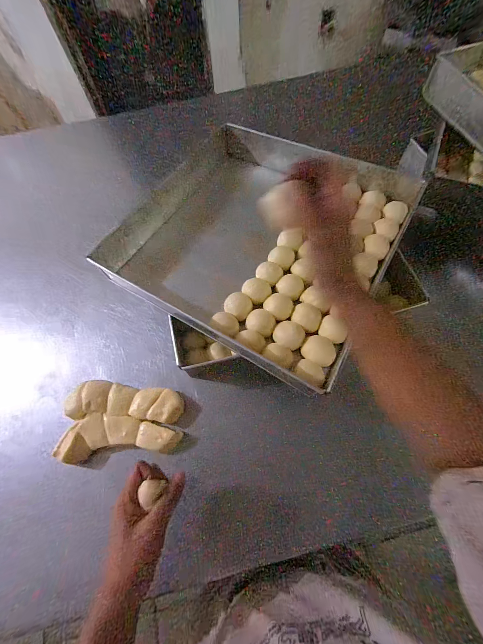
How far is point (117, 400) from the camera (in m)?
0.399
